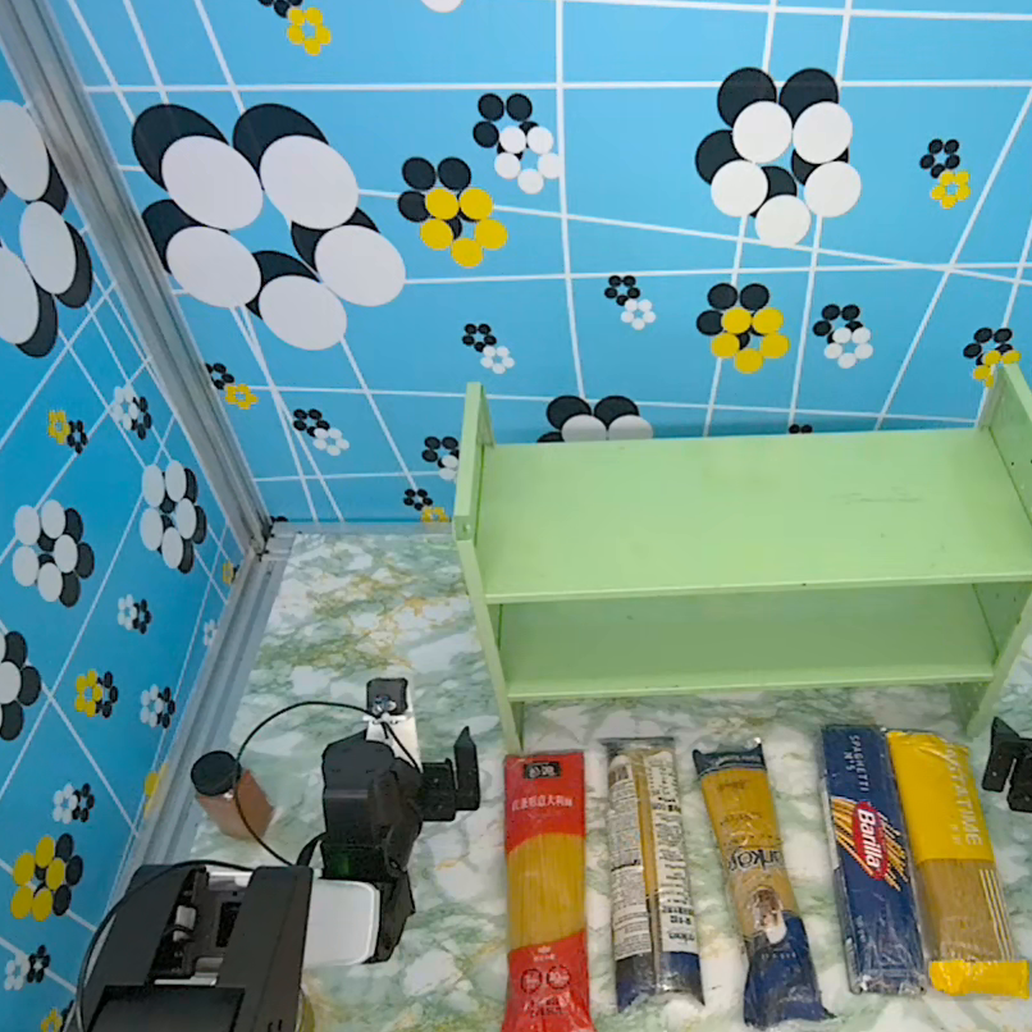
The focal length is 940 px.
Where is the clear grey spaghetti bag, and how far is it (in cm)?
(654, 925), 86.4 cm
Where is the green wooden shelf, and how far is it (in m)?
(599, 567), 0.801 m
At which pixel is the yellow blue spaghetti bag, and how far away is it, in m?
(779, 980), 0.826 m
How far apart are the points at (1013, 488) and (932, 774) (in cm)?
30.1
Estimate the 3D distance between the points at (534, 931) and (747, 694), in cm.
35.3
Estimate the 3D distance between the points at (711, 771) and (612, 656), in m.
0.17
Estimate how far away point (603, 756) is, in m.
1.01
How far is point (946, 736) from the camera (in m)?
1.01
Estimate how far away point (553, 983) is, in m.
0.82
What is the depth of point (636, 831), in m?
0.92
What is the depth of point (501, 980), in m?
0.86
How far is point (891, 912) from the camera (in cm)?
86.1
